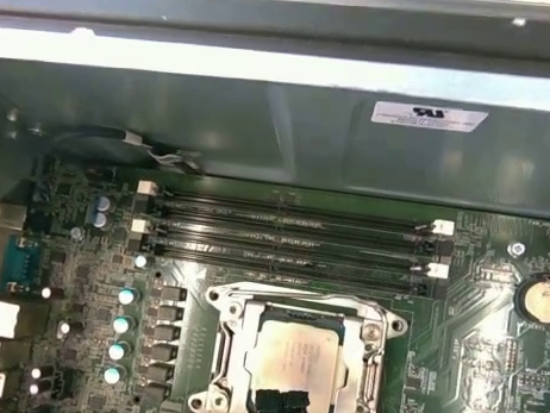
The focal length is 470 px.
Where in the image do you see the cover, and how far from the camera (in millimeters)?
(379, 350), 229 millimeters

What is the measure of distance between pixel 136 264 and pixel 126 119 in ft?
0.277

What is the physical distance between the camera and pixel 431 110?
13.4 centimetres

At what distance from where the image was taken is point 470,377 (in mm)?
229

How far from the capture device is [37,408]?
23.4cm

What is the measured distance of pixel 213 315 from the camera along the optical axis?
24.3 cm

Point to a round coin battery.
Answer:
(543,299)

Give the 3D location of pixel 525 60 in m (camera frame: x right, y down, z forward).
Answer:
(0.052, -0.030, 0.102)

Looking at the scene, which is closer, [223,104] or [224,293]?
[223,104]

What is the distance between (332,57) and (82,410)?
0.742 feet

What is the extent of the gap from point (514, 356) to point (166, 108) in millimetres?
198

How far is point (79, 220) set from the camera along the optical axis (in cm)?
25.7

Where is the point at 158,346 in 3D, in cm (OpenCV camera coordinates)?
(-5.9, 7.2, 23.5)

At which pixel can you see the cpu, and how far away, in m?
[289,356], 0.229 m

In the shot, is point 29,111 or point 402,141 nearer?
point 402,141

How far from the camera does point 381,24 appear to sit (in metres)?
0.101

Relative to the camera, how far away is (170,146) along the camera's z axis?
22.4 centimetres

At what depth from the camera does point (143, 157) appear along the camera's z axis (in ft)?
0.802
